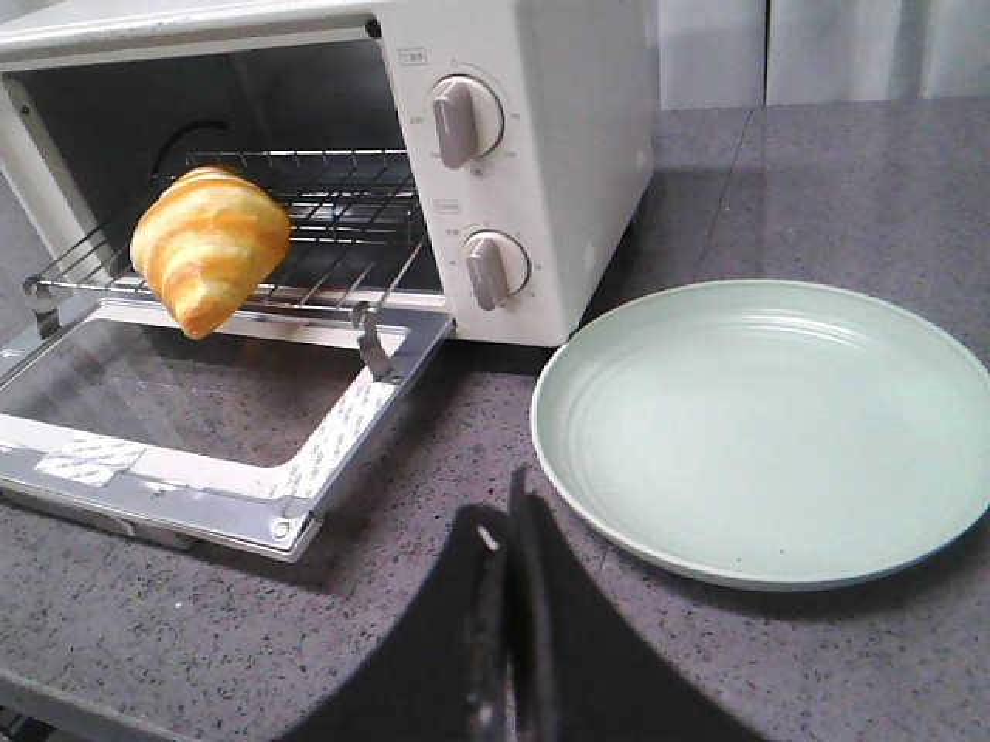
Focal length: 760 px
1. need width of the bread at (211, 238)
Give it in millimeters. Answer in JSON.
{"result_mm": 77}
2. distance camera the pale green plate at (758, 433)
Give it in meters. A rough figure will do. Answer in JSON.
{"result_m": 0.35}
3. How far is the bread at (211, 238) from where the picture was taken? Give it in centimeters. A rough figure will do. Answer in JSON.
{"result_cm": 38}
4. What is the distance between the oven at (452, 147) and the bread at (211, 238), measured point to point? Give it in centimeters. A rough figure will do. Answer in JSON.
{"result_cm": 14}
